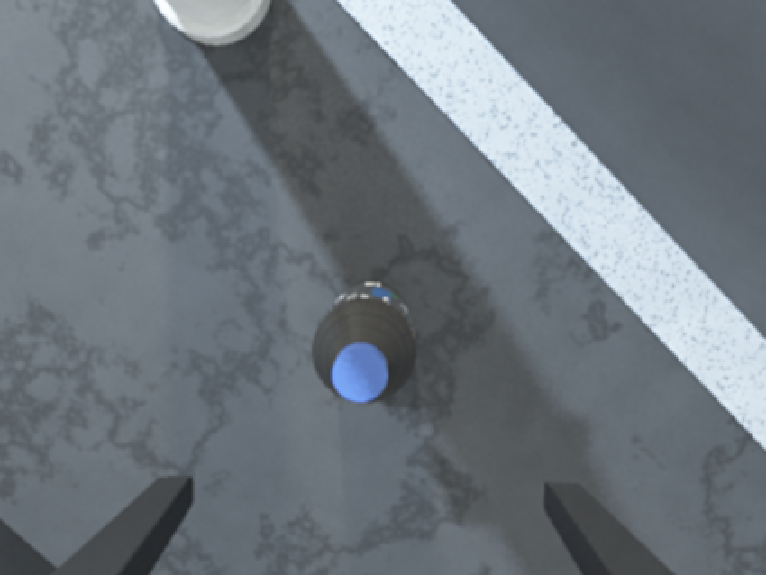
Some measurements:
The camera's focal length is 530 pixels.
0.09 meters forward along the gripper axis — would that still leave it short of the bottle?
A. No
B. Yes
B. Yes
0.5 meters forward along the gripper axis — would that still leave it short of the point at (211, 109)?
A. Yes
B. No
B. No
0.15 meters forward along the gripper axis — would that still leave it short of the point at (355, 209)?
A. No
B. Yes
B. Yes
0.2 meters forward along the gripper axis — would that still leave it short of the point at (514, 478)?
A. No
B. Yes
B. Yes
